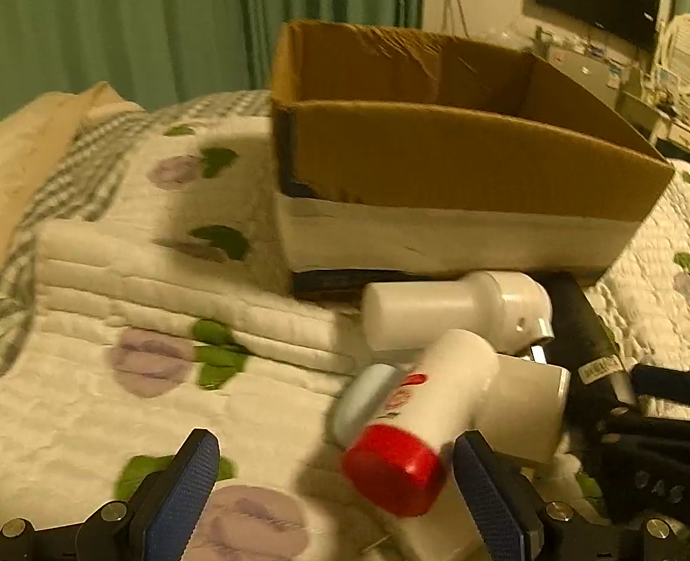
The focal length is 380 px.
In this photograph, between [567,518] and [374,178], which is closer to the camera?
[567,518]

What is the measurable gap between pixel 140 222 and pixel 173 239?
3.7 cm

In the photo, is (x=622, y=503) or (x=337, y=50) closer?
(x=622, y=503)

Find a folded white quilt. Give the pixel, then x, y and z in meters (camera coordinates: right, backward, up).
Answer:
(152, 284), at (-0.093, -0.167, 0.001)

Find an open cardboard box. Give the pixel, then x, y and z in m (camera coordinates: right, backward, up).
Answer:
(471,161), at (0.050, -0.139, 0.048)

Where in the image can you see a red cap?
[396,470]

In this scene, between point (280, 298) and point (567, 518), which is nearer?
point (567, 518)

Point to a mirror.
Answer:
(687, 56)

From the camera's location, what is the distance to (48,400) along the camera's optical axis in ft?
0.414

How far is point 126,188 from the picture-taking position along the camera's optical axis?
26.3 cm

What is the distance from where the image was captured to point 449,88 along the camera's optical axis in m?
0.289

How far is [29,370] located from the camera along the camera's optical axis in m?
0.136

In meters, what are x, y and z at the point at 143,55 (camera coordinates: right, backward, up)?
(-0.649, -0.973, 0.780)

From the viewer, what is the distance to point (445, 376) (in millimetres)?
134

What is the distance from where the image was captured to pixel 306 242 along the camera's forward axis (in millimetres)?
166

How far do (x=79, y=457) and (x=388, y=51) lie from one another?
32.1 cm

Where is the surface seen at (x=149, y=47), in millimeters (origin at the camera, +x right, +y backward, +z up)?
(-642, -990, 824)

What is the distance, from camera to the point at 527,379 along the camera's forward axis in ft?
0.523

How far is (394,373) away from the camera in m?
0.169

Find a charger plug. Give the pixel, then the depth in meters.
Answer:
(435, 555), 0.106 meters

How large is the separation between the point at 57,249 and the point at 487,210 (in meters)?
0.210

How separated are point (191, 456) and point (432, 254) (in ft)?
0.435
